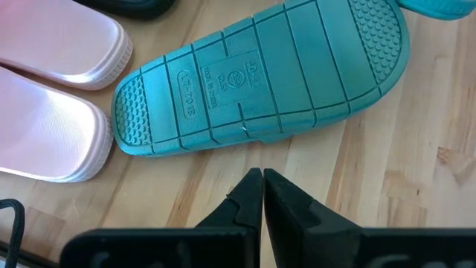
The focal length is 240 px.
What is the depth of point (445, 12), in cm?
17.9
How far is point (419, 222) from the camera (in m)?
0.211
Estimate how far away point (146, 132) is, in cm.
17.9
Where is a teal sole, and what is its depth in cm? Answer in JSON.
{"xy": [273, 78], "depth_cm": 17.1}
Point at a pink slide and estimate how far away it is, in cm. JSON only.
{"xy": [55, 127], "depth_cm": 19.4}
